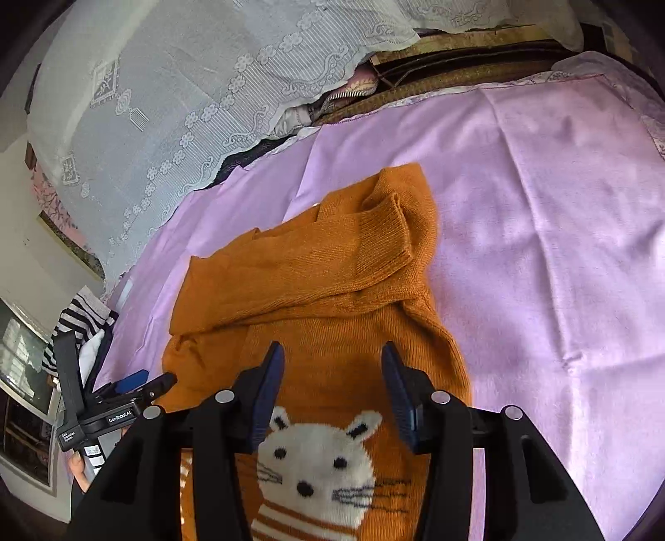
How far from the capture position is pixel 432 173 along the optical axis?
0.712 feet

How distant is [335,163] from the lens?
1.017 feet

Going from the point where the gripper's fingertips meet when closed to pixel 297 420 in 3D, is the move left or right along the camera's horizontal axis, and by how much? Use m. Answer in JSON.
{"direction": "left", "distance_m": 0.022}

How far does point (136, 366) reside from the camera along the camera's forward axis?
11.77 inches

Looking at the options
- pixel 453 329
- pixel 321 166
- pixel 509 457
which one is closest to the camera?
pixel 509 457

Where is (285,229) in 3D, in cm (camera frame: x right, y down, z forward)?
(-5.1, -5.8, 26.5)

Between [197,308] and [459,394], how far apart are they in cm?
25.5

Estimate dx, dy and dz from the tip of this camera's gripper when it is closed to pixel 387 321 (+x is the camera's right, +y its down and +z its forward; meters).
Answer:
(0.030, -0.014, 0.019)

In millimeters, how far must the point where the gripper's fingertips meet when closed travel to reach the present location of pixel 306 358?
39

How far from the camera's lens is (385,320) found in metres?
0.15

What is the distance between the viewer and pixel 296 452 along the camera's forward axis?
0.12 m

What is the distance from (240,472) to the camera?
0.12 meters

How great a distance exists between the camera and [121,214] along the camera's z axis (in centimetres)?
68.1

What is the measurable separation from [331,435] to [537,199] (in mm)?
216

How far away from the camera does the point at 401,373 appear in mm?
91

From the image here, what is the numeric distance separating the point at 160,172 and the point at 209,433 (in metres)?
0.82

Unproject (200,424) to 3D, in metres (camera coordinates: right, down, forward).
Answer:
(-0.040, 0.042, 0.061)

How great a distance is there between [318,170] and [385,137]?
10.1 centimetres

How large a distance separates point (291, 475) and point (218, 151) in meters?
0.71

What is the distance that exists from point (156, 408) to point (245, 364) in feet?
0.39

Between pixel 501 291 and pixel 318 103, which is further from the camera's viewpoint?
pixel 318 103

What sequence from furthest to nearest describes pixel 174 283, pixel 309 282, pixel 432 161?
pixel 174 283
pixel 432 161
pixel 309 282

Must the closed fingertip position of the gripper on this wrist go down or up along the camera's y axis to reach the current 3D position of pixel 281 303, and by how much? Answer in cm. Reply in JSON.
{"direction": "up", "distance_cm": 2.2}

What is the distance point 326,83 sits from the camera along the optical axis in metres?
0.40

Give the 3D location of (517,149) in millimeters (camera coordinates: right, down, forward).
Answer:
(173, -127, 171)

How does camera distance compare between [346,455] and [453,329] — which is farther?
[453,329]

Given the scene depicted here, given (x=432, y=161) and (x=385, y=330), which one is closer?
(x=385, y=330)
